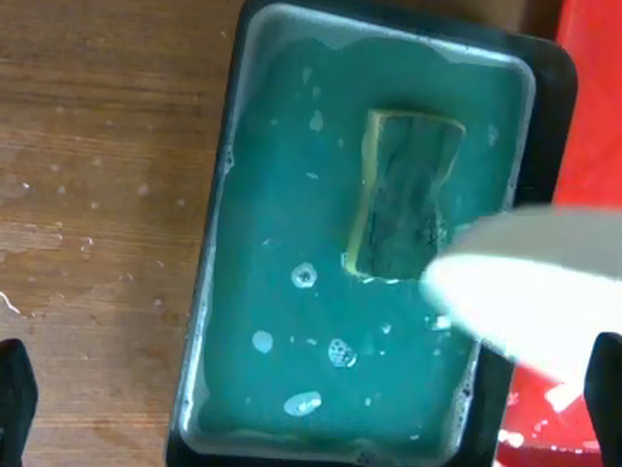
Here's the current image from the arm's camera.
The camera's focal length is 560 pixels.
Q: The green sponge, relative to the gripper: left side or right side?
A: Right
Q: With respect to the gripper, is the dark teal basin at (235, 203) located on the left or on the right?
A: Left
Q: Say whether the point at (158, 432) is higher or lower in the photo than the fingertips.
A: Lower
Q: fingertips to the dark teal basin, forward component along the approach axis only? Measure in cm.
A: 20.3 cm
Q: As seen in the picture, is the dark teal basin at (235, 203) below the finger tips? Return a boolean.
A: False
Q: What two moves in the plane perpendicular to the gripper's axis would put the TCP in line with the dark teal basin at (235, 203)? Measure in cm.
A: Left: 4.5 cm, down: 8.3 cm
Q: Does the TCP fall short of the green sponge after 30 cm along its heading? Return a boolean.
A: False
